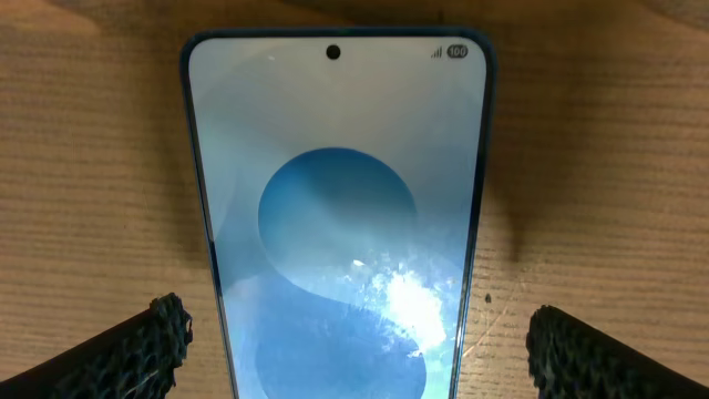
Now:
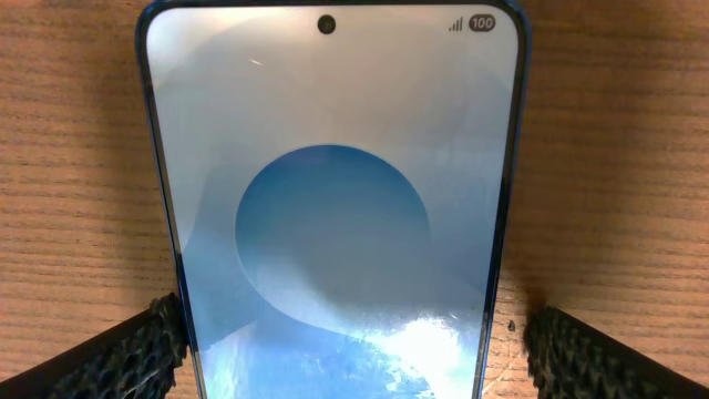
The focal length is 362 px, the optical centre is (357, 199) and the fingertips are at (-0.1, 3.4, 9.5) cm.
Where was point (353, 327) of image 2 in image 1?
[354, 297]
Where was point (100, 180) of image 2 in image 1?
[145, 176]
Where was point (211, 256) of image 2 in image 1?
[238, 241]
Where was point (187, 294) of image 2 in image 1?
[218, 275]
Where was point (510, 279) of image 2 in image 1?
[486, 259]
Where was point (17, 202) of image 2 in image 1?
[75, 194]
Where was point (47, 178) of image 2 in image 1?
[100, 174]
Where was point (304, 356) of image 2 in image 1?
[312, 321]
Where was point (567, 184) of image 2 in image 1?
[532, 180]
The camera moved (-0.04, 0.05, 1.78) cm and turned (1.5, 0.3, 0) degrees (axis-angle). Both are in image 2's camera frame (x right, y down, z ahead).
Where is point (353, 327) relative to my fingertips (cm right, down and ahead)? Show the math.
Same point in image 1: (354, 297)
Lens distortion: small
Corrected for the turn = (354, 297) rotated by (-1.5, -0.3, 0) degrees = (352, 307)
Parallax in y = 307 − 327 = -20 px
Pixels from centre = 307 − 199 = 108 px
Depth = (focal length × move down − pixels from centre × move ahead) / parallax = (362 × 0.05 − 108 × 1.78) / (-20) = (18.1 − 192.24) / (-20) = -174.14 / (-20) = 8.7 cm
Right of the camera = (x − centre x) × depth / focal length = (353 − 357) × 8.7 / 362 = -0.1 cm
Down from the camera = (y − centre y) × depth / focal length = (327 − 199) × 8.7 / 362 = 3.1 cm
From the fingertips = (right, down, depth) − fingertips = (-0.1, 3.1, 8.7) − (-0.1, 3.4, 9.5) = (0.0, -0.3, -0.8) cm
Between the fingers? yes
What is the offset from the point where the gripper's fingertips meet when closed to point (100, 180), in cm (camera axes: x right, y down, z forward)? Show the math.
Same point in image 1: (145, 176)
Lens distortion: small
Corrected for the turn = (145, 176) rotated by (-1.5, -0.3, 0) degrees = (143, 185)
Parallax in x = 143 − 100 = 43 px
Pixels from centre = 143 − 357 = -214 px
Depth = (focal length × move right − pixels from centre × move ahead) / parallax = (362 × (-0.04) − (-214) × 1.78) / 43 = (-14.48 − (-380.92)) / 43 = 366.44 / 43 = 8.5 cm
Right of the camera = (x − centre x) × depth / focal length = (100 − 357) × 8.5 / 362 = -6.0 cm
Down from the camera = (y − centre y) × depth / focal length = (180 − 199) × 8.5 / 362 = -0.4 cm
From the fingertips = (right, down, depth) − fingertips = (-6.0, -0.4, 8.5) − (-0.1, 3.4, 9.5) = (-5.9, -3.8, -1.0) cm
Between the fingers? no
